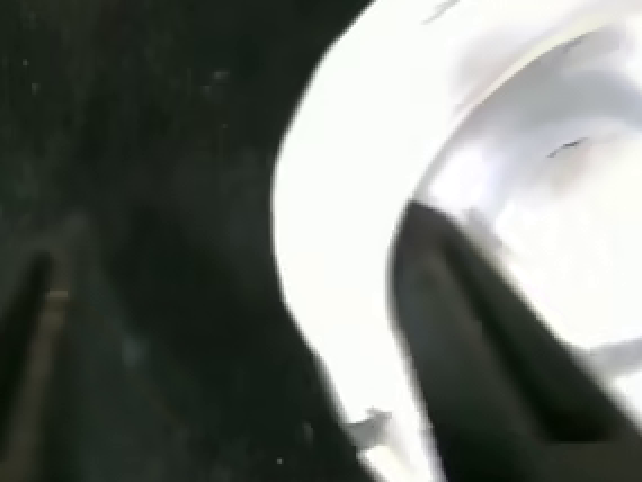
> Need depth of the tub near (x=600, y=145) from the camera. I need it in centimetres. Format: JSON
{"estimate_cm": 13.2}
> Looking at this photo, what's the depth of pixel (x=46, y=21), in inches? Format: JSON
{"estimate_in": 4.9}
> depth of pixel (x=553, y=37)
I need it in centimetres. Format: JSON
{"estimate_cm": 11.5}
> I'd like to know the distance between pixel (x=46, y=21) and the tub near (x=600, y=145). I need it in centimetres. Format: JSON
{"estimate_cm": 9.7}
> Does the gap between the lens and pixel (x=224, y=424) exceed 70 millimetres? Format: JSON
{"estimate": true}
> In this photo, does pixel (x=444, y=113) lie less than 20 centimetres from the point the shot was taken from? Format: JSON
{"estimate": true}
